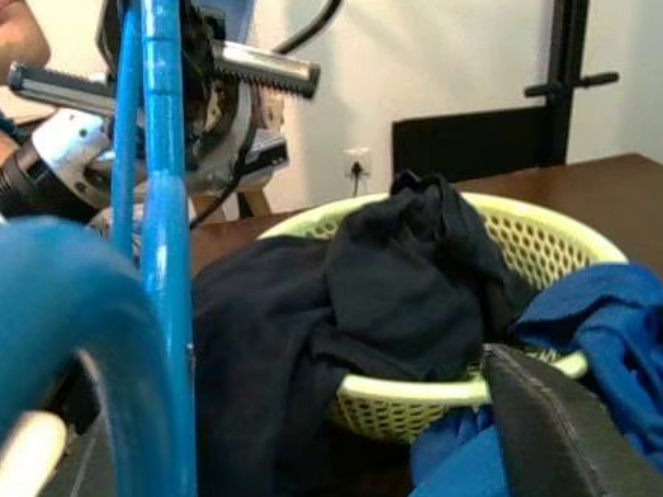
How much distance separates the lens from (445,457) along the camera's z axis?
0.36 meters

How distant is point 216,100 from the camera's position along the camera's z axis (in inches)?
9.40

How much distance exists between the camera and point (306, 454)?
37.0cm

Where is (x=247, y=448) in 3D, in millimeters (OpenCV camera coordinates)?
(-48, 114, 342)

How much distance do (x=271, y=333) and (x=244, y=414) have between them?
5.4 cm

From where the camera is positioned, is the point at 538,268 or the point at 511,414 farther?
the point at 538,268

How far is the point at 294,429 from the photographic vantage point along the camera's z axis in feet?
1.20

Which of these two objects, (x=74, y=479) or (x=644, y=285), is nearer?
(x=74, y=479)

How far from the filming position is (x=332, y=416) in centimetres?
40.7

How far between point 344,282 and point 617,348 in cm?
17.2

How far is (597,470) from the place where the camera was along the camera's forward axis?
0.248ft

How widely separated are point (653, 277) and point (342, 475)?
23.6cm

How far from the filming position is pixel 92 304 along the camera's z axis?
0.05 m

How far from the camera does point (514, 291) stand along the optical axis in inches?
19.27

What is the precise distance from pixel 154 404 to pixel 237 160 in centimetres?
21.9

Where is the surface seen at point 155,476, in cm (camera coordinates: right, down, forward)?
(-1.9, 2.4, 6.3)

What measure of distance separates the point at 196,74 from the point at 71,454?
170 millimetres

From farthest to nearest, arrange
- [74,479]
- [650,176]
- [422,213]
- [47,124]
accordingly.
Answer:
[650,176], [422,213], [47,124], [74,479]

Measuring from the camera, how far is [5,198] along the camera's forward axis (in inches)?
13.04

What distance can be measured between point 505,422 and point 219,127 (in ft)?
0.60

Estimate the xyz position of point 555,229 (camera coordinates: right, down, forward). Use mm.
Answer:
(182, -15, 517)

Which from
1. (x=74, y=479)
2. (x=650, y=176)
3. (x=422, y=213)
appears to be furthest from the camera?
(x=650, y=176)

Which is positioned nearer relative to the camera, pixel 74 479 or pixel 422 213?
pixel 74 479
